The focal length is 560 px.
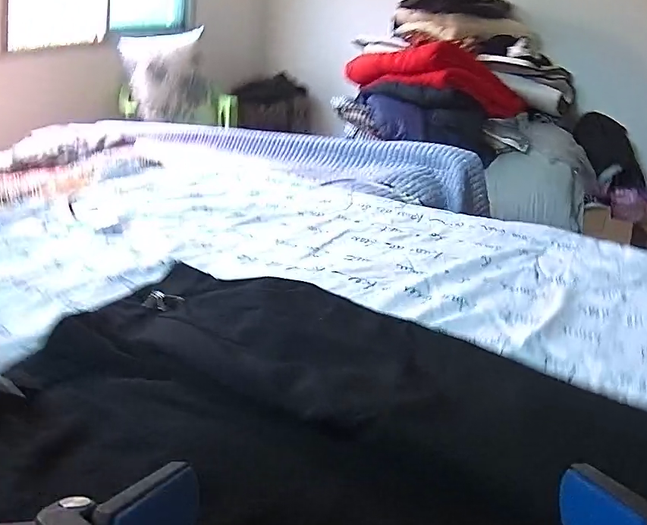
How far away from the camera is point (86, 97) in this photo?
2.327 metres

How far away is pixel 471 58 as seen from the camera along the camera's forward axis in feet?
6.438

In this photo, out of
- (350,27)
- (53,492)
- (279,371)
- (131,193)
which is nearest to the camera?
(53,492)

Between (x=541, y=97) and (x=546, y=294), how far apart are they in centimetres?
178.7

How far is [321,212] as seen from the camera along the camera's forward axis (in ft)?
2.534

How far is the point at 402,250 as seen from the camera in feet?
2.098

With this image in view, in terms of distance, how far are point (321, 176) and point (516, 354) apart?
944 millimetres

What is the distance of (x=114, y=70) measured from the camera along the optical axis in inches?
94.64

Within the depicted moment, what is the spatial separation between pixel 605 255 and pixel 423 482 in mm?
497

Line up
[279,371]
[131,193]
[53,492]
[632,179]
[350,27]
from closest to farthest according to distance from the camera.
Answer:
[53,492], [279,371], [131,193], [632,179], [350,27]

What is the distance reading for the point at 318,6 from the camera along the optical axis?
288.6 cm

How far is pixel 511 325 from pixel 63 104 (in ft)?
7.691

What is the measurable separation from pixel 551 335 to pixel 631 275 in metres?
0.230

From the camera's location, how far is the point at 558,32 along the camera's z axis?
7.300 feet

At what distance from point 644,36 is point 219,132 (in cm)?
181.6

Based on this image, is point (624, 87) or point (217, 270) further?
point (624, 87)

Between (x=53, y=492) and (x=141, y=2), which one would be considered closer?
(x=53, y=492)

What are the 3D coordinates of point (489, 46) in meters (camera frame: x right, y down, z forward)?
(0.637, -0.887, 2.086)

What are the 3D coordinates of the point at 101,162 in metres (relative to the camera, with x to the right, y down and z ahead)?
(-0.538, -0.253, 1.281)

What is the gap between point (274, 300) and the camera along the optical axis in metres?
0.446

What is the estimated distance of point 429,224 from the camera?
2.422ft

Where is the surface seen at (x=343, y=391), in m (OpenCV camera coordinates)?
(0.012, 0.075, 0.323)

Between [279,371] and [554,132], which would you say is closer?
[279,371]
